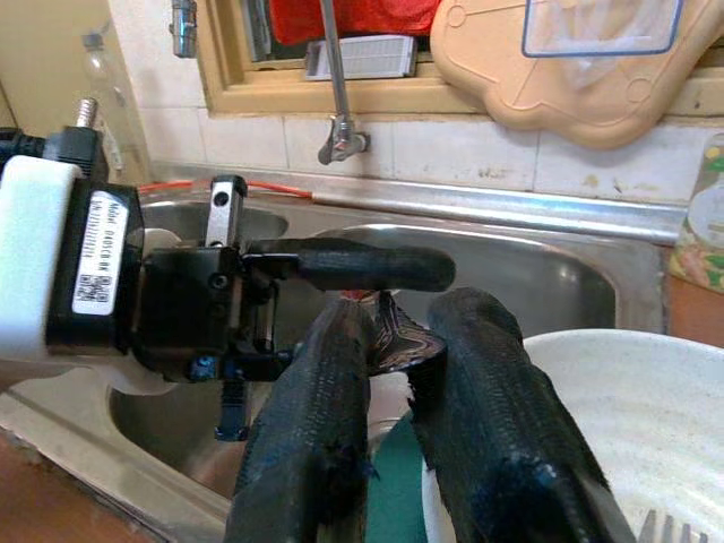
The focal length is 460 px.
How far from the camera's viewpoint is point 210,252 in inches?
6.28

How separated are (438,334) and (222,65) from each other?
2.567 feet

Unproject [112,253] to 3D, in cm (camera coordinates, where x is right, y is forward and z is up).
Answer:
(-6.0, 11.0, 0.3)

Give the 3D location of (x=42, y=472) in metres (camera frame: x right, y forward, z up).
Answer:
(-0.178, 0.255, -0.117)

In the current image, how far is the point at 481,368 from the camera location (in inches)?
2.67

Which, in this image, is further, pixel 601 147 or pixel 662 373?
pixel 601 147

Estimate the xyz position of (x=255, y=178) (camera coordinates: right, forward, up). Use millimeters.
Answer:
(-172, 752, 144)

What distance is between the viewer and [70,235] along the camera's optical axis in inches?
4.16

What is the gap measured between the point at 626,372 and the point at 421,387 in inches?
6.06

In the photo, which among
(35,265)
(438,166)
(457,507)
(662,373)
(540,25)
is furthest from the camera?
(438,166)

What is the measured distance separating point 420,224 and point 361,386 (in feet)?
1.614

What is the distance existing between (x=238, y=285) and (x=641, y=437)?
18.1cm

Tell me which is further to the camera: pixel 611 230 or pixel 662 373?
pixel 611 230

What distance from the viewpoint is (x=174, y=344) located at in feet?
0.497

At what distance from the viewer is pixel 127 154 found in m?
0.872

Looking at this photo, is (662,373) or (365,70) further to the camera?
(365,70)

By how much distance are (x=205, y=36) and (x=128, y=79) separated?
0.744 feet

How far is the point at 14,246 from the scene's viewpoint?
0.100 metres

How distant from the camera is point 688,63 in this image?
0.422 metres

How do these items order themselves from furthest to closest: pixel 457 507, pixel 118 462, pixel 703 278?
pixel 703 278
pixel 118 462
pixel 457 507

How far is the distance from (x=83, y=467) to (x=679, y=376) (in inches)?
11.89

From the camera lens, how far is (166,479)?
0.244 m

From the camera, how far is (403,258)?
17.5 cm
